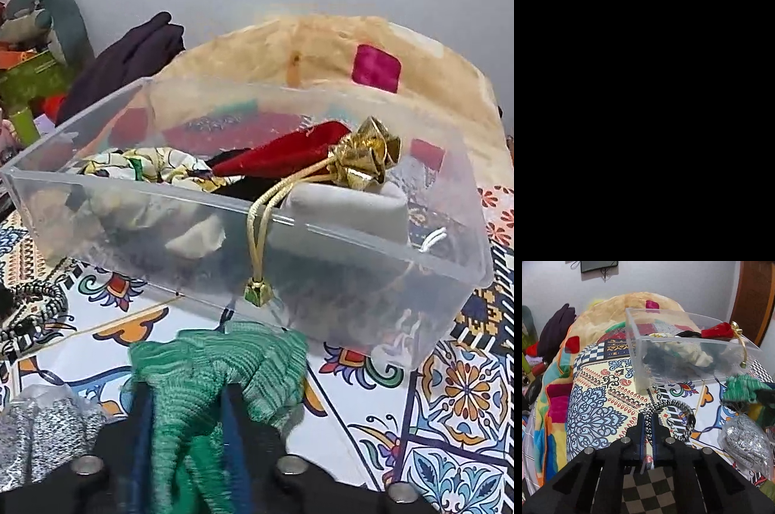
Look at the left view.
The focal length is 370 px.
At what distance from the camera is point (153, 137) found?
31.5 cm

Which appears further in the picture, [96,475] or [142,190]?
[142,190]

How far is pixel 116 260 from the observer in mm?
207

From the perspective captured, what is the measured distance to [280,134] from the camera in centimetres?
28.9

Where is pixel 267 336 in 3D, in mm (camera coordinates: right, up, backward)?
(5, -32, -148)

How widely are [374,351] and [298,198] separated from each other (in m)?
0.087

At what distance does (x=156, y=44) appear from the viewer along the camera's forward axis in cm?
79.6

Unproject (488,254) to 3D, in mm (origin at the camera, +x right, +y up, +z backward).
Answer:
(94, 4, -128)

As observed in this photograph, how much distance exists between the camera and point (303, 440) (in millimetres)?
148

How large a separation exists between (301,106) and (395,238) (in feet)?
0.517

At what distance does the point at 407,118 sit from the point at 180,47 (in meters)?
0.832

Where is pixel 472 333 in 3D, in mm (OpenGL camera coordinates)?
(132, -39, -190)

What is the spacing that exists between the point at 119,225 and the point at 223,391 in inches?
4.27

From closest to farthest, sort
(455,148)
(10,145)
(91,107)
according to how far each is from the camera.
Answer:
1. (455,148)
2. (91,107)
3. (10,145)

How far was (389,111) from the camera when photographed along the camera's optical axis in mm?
239

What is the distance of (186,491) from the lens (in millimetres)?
82

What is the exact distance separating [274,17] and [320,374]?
1507mm

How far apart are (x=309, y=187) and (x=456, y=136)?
15.3 cm

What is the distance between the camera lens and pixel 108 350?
0.180m

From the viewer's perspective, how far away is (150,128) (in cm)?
30.7

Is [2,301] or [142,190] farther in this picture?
[2,301]

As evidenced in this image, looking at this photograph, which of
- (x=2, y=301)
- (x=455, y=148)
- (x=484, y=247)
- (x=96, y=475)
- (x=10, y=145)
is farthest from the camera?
(x=10, y=145)

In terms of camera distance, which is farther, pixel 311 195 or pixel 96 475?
pixel 311 195
